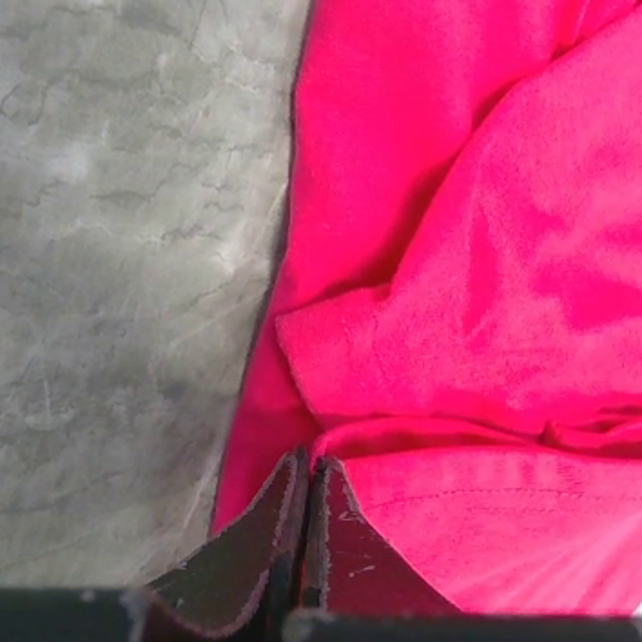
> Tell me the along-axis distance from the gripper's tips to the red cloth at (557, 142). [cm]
8.1
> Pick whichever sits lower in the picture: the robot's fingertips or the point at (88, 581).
the point at (88, 581)
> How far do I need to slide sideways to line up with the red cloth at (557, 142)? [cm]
right: 5.9
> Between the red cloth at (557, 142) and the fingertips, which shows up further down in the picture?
the fingertips
